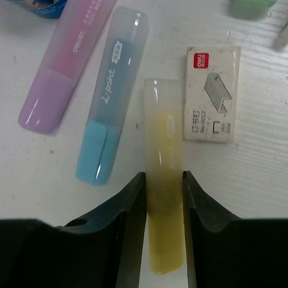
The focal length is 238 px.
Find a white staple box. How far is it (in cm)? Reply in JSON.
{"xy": [212, 93], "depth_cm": 13.8}
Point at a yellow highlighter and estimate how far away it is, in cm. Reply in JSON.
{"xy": [164, 137], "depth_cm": 14.1}
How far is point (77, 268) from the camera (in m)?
0.050
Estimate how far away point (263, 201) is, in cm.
15.8
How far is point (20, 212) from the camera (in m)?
0.198
